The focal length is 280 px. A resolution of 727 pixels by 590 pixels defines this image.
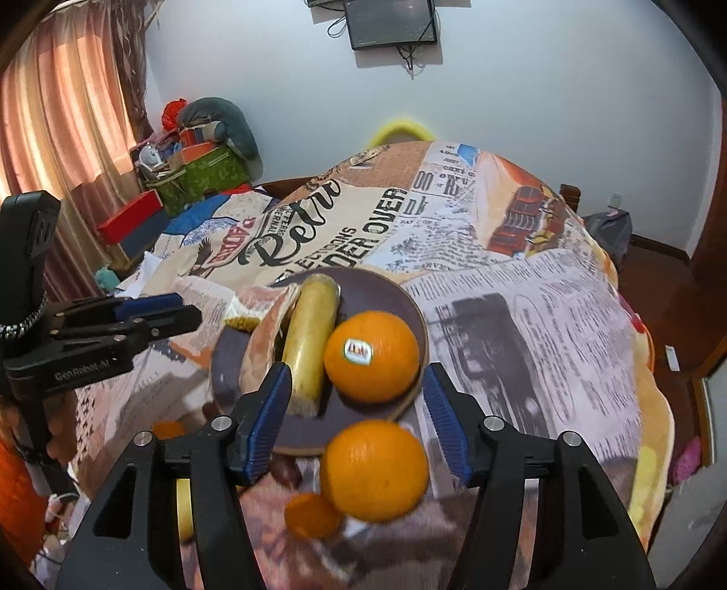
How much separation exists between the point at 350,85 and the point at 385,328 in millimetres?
1421

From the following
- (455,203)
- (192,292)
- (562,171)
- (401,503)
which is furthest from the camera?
(562,171)

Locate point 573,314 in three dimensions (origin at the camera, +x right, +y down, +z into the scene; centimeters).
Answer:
(22.2, 1.3, 22.4)

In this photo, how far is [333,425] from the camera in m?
0.188

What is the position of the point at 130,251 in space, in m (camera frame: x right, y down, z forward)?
(-0.869, -0.193, 0.819)

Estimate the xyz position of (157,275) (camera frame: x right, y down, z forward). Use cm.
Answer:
(-35.3, -4.6, 41.2)

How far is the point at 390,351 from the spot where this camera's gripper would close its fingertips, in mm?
46

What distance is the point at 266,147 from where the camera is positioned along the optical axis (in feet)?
4.788

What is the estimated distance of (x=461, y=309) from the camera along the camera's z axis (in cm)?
24.5

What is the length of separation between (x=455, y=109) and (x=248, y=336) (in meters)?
1.357

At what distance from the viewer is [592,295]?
23.4cm

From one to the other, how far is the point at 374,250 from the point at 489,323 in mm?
189

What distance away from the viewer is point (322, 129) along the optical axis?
4.296 ft

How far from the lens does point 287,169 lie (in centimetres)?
154.4

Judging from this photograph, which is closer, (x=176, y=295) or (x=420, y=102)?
(x=176, y=295)

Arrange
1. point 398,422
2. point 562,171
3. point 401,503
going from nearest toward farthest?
1. point 401,503
2. point 398,422
3. point 562,171

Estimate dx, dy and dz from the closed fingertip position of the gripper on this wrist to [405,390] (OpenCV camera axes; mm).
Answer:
(32, 22, 48)

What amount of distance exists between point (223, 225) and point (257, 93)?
38.85 inches

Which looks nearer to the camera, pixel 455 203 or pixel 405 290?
pixel 405 290

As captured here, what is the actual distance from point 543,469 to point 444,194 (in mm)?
479

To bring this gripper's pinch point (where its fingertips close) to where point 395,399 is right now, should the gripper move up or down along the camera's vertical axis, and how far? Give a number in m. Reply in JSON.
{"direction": "down", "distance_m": 0.032}

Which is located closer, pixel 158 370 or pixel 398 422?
pixel 398 422

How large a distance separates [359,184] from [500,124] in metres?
1.053

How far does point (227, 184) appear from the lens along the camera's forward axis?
1.439m

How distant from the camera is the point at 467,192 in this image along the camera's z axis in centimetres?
45.5

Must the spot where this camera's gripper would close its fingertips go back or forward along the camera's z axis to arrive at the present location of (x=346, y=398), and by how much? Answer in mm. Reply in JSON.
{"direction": "forward", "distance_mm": 77}

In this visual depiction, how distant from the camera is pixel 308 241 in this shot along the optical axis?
420 millimetres
